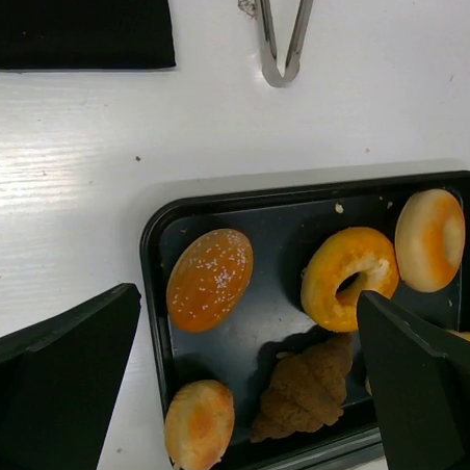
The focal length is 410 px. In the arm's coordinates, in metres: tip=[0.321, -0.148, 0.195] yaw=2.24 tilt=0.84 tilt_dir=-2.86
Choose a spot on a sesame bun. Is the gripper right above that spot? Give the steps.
Sesame bun: pixel (210, 279)
Spot straight below the gripper: (165, 244)
Error right in the image ≈ 0.024 m
Error up in the image ≈ -0.021 m
Image right, in the arm's axes = (cos(yaw), sin(yaw)) = (cos(2.24), sin(2.24)) = (-0.620, 0.784)
Image up, in the arm's axes = (-sin(yaw), cos(yaw)) = (-0.784, -0.620)
Move = error right × image right + error up × image up = 0.024 × (-0.620, 0.784) + (-0.021) × (-0.784, -0.620) = (0.002, 0.032) m
New position = tip + move = (0.321, -0.148) + (0.002, 0.032) = (0.323, -0.116) m
Distance to move = √(0.002² + 0.032²) = 0.032 m
Lined up (within 0.02 m)? 0.032 ≥ 0.02, so no
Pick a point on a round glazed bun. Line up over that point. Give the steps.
Round glazed bun: pixel (429, 239)
Spot straight below the gripper: (165, 244)
Error right in the image ≈ 0.207 m
Error up in the image ≈ 0.002 m
Image right, in the arm's axes = (cos(yaw), sin(yaw)) = (cos(2.24), sin(2.24)) = (-0.620, 0.784)
Image up, in the arm's axes = (-sin(yaw), cos(yaw)) = (-0.784, -0.620)
Move = error right × image right + error up × image up = 0.207 × (-0.620, 0.784) + 0.002 × (-0.784, -0.620) = (-0.130, 0.161) m
New position = tip + move = (0.321, -0.148) + (-0.130, 0.161) = (0.191, 0.013) m
Distance to move = √((-0.130)² + 0.161²) = 0.207 m
Lined up to begin with (within 0.02 m)? 0.207 ≥ 0.02, so no
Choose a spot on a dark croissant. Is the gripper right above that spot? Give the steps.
Dark croissant: pixel (306, 391)
Spot straight below the gripper: (165, 244)
Error right in the image ≈ 0.104 m
Error up in the image ≈ -0.119 m
Image right, in the arm's axes = (cos(yaw), sin(yaw)) = (cos(2.24), sin(2.24)) = (-0.620, 0.784)
Image up, in the arm's axes = (-sin(yaw), cos(yaw)) = (-0.784, -0.620)
Move = error right × image right + error up × image up = 0.104 × (-0.620, 0.784) + (-0.119) × (-0.784, -0.620) = (0.029, 0.155) m
New position = tip + move = (0.321, -0.148) + (0.029, 0.155) = (0.350, 0.007) m
Distance to move = √(0.029² + 0.155²) = 0.158 m
Lined up (within 0.02 m)? 0.158 ≥ 0.02, so no
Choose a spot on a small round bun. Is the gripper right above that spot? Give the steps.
Small round bun: pixel (200, 424)
Spot straight below the gripper: (165, 244)
Error right in the image ≈ 0.015 m
Error up in the image ≈ -0.126 m
Image right, in the arm's axes = (cos(yaw), sin(yaw)) = (cos(2.24), sin(2.24)) = (-0.620, 0.784)
Image up, in the arm's axes = (-sin(yaw), cos(yaw)) = (-0.784, -0.620)
Move = error right × image right + error up × image up = 0.015 × (-0.620, 0.784) + (-0.126) × (-0.784, -0.620) = (0.089, 0.090) m
New position = tip + move = (0.321, -0.148) + (0.089, 0.090) = (0.410, -0.058) m
Distance to move = √(0.089² + 0.090²) = 0.127 m
Lined up (within 0.02 m)? 0.127 ≥ 0.02, so no
